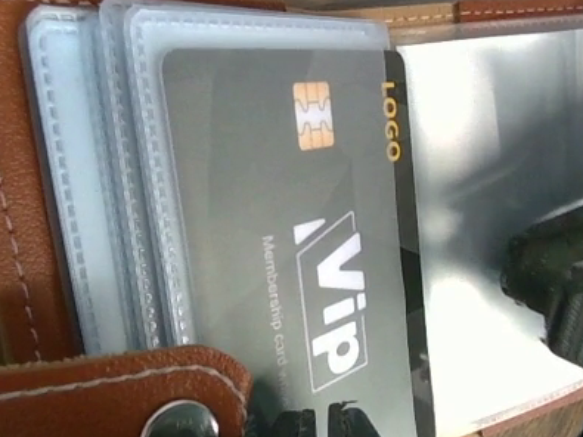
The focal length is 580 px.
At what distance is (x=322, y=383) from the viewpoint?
0.099 m

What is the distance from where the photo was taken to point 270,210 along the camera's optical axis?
91mm

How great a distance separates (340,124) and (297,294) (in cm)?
3.1

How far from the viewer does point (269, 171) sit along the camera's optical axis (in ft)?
0.298

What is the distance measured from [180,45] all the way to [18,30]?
0.065ft

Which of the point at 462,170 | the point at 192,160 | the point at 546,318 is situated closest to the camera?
the point at 192,160

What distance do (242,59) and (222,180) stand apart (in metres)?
0.019

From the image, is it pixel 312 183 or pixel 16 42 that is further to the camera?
pixel 312 183

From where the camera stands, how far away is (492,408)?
5.34 inches

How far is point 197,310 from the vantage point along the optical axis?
0.082 meters

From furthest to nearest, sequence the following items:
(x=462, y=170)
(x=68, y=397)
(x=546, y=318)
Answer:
(x=462, y=170)
(x=546, y=318)
(x=68, y=397)

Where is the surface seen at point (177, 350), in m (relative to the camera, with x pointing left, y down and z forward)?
(0.013, 0.015, 0.066)

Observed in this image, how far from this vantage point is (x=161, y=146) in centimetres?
7.8

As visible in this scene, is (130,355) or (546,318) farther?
(546,318)

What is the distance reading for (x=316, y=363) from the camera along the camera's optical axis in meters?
0.098

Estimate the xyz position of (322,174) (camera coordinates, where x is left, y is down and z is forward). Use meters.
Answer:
(-0.005, -0.007, 0.099)

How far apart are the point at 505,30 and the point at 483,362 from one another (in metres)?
0.077

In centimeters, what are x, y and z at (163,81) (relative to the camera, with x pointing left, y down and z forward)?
(1.7, -1.8, 7.8)

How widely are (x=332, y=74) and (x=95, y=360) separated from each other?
0.204 feet

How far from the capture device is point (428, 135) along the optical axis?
0.120m

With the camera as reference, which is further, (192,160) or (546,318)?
(546,318)

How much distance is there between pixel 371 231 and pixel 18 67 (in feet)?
0.207

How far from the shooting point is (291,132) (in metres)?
0.094
